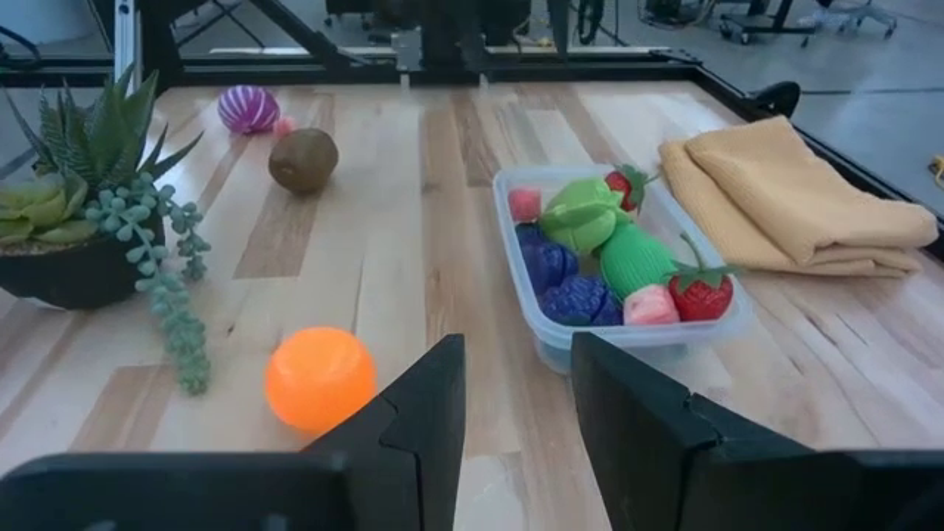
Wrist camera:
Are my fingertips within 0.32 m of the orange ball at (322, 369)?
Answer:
Yes
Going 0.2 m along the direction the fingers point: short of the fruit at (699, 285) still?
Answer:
No
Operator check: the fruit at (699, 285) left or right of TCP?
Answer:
Right
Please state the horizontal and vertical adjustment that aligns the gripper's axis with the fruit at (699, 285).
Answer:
Right: 0.107 m and down: 0.040 m
